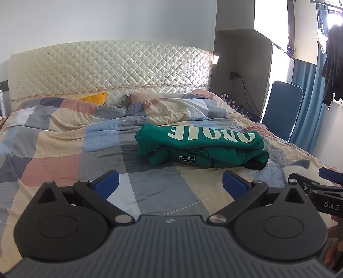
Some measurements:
<question>I'd like the distance from the camera to the cream quilted headboard seen at [107, 70]. No need to be exact.</question>
<answer>The cream quilted headboard seen at [107, 70] sits about 106 centimetres away.</answer>
<question>Depth-wise, how much farther is the blue chair seen at [283, 109] than point [49, 107]? No need to be exact.</question>
<answer>Something like 43 centimetres.</answer>
<question>Which lies at a shorter distance from the camera: point [238, 86] or point [281, 229]?</question>
<answer>Point [281, 229], it seems.</answer>
<question>For this image, determine the depth of point [81, 58]. No need to be exact.</question>
<answer>It's 93 centimetres away.</answer>
<question>Camera distance of point [283, 43]? No need to be exact.</question>
<answer>I'd say 119 centimetres.</answer>
